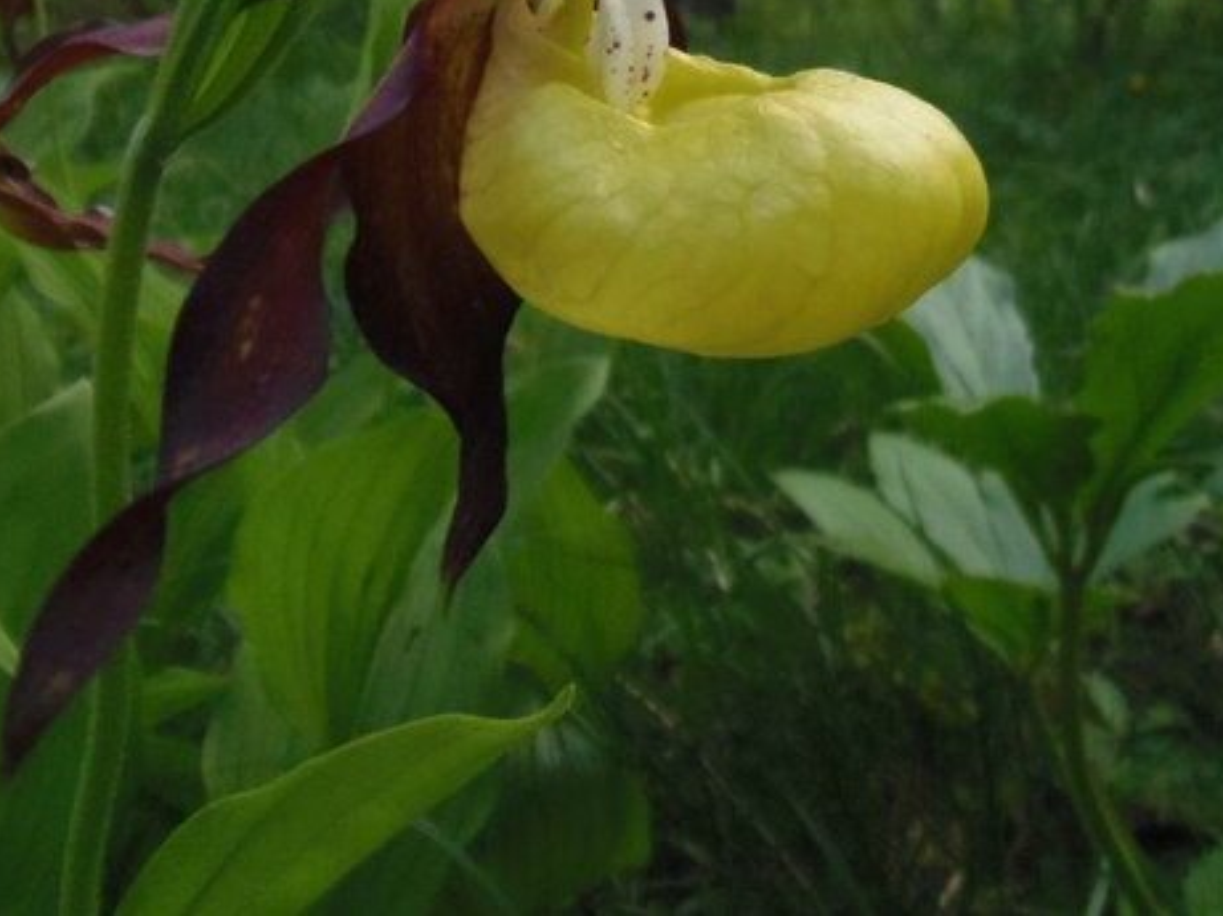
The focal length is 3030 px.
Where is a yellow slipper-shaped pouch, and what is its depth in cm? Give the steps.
Location: (701, 179)
Opposite edges: (478, 104), (961, 258)
Size in pixels = sqrt((961 - 478)^2 + (258 - 104)^2) = 507 px
Real size ≈ 3.3 cm
Distance from the camera = focal length * real size / size in pixels = 3030 * 3.3 / 507 = 19.7 cm
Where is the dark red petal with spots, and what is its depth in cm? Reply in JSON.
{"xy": [287, 335], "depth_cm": 19.2}
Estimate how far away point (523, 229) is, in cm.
20.2
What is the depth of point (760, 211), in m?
0.195
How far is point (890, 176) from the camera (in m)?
0.197
